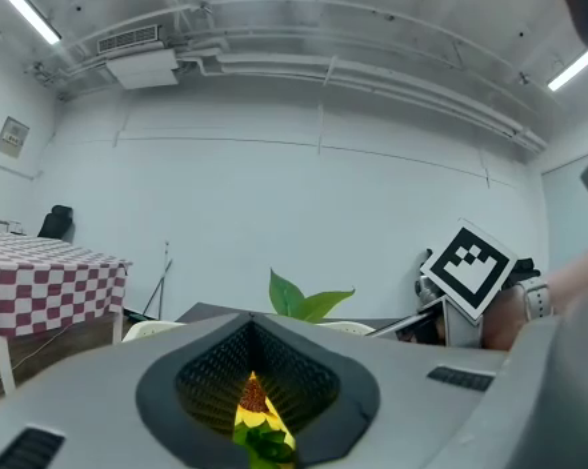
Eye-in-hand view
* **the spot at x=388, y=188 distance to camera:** 204 cm
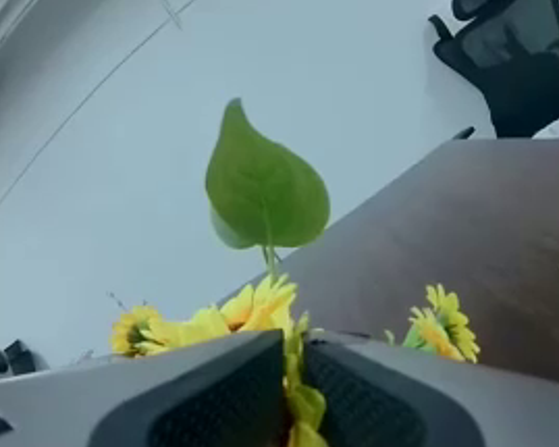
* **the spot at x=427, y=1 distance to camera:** 142 cm
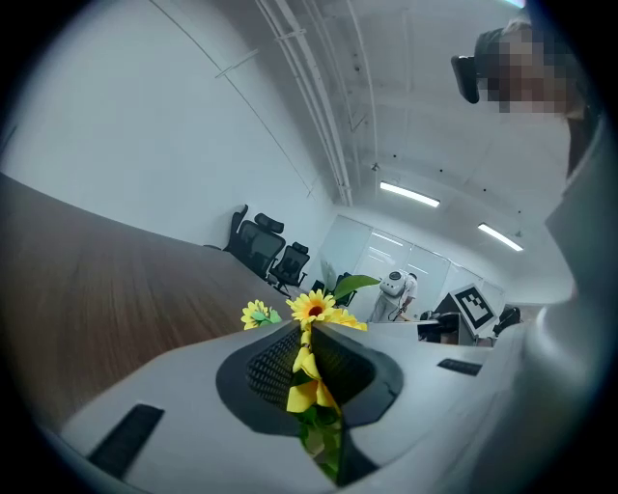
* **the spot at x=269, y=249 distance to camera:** 149 cm
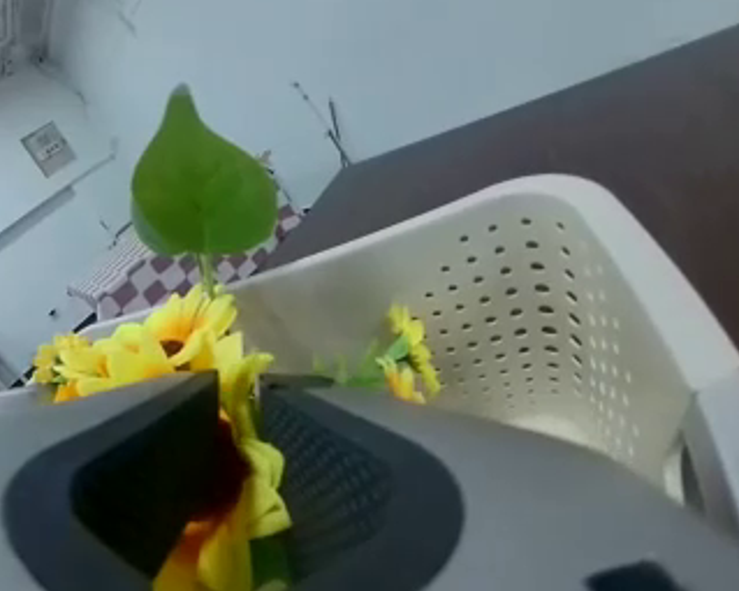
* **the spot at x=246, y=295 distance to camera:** 18 cm
